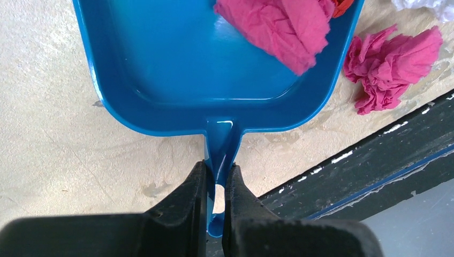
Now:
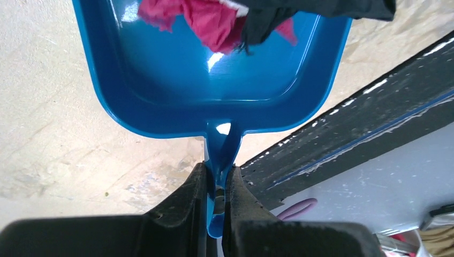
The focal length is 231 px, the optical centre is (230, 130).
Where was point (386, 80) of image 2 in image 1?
[352, 152]
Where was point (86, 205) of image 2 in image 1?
out of view
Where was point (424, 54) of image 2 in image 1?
[384, 132]
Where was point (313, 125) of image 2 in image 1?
[280, 191]
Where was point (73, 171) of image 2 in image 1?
out of view
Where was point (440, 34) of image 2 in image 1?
[396, 116]
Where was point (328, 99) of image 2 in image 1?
[298, 165]
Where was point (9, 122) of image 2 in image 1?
out of view
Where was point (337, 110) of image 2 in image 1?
[305, 177]
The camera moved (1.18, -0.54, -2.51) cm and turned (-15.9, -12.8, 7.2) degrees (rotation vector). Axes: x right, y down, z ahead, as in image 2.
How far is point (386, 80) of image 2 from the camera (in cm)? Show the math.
In image 1: (352, 152)
Lens distortion: small
Corrected for the turn = (352, 152) rotated by (15.9, 12.8, -7.2) degrees = (430, 63)
Shift in x = 430 - 386 = 44 px
Pixels from centre = 430 - 230 = 200 px
Depth = (focal length · move right - pixels from centre · move ahead) / shift = (231 · 1.18 - 200 · (-2.51)) / 44 = (272.58 - (-502)) / 44 = 774.58 / 44 = 17.6 cm
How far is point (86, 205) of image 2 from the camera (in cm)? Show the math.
In image 1: out of view, so can't triangulate
Depth by eye ≈ 31.0 cm
